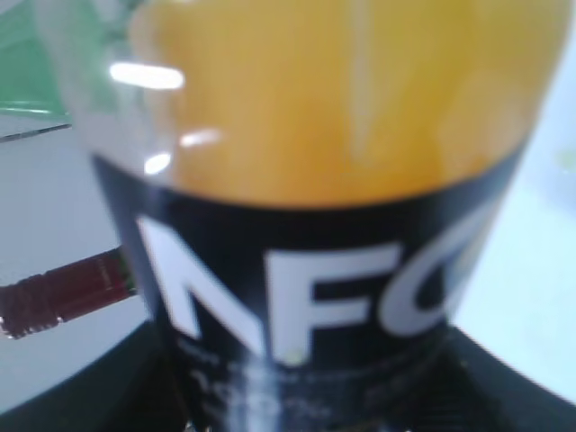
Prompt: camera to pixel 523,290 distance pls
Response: 225mm

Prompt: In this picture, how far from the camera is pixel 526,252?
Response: 218mm

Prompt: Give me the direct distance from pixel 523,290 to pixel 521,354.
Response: 38mm

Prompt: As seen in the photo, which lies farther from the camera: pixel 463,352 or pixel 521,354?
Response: pixel 521,354

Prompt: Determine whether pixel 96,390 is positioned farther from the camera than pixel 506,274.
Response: no

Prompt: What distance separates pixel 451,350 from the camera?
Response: 86mm

